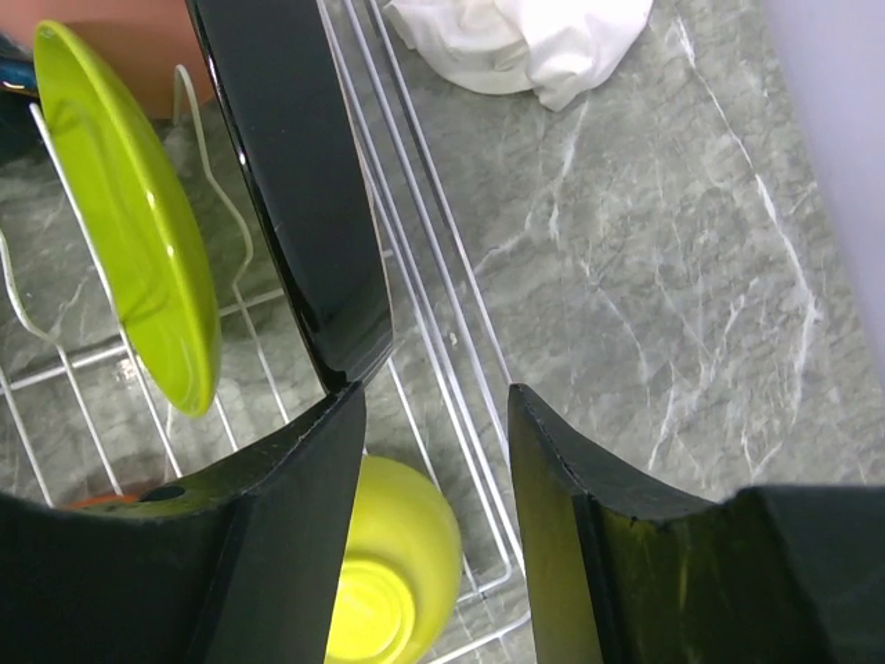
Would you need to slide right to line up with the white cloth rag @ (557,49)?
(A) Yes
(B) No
A
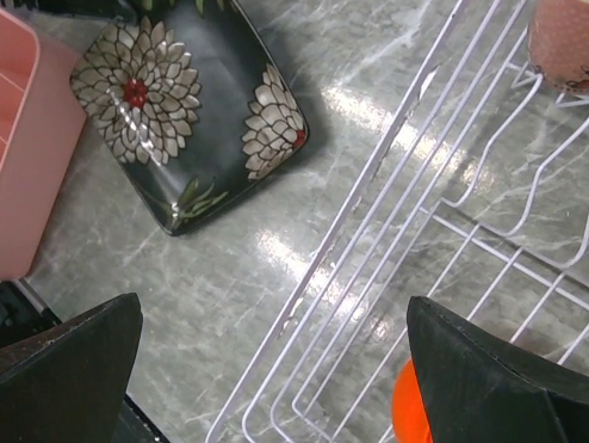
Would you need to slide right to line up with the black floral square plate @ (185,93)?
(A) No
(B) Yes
A
